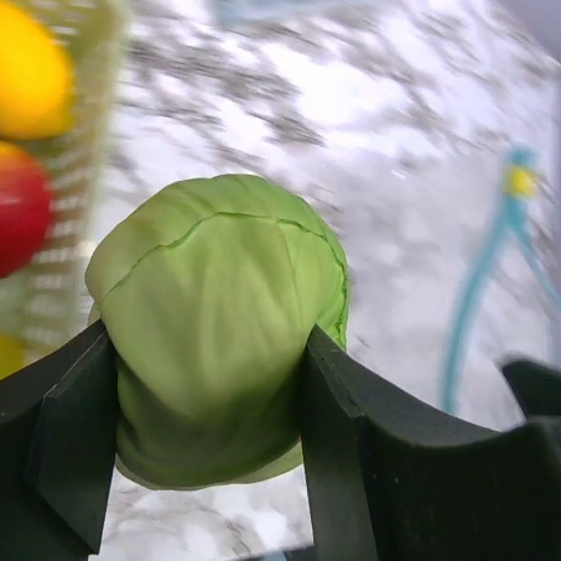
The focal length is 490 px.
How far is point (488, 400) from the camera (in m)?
0.652
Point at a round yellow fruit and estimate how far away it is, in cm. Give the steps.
Pixel: (13, 77)
Opposite edges: (6, 1), (17, 139)
Apparent span = √((17 - 6)² + (139 - 1)²) = 138 px
Real span ≈ 7.0 cm
Depth = focal length × real span / apparent span = 490 × 7.0 / 138 = 24.9 cm
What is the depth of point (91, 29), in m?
0.275
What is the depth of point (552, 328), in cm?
78.7
